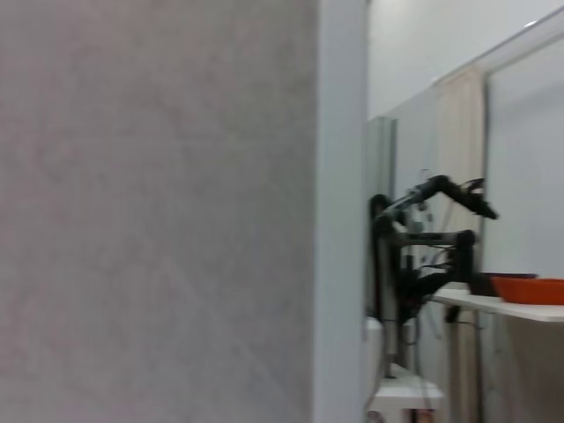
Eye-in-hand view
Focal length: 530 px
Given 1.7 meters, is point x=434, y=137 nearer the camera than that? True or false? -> false
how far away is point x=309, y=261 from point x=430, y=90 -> 3.71 meters
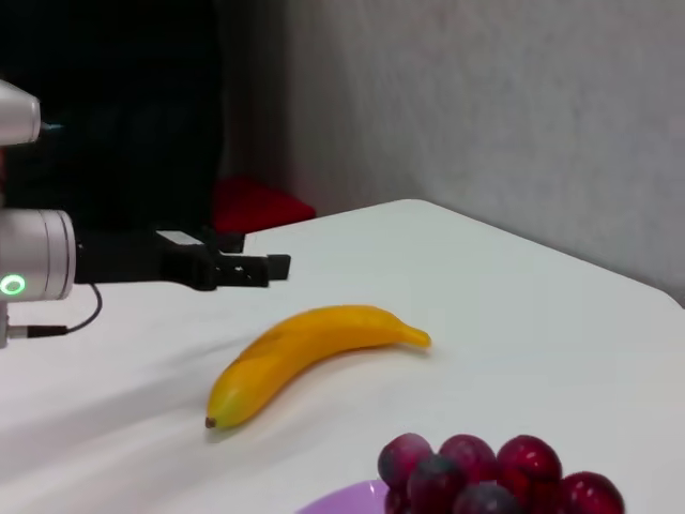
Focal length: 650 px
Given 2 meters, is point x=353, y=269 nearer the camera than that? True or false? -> true
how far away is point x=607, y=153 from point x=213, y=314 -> 0.42 meters
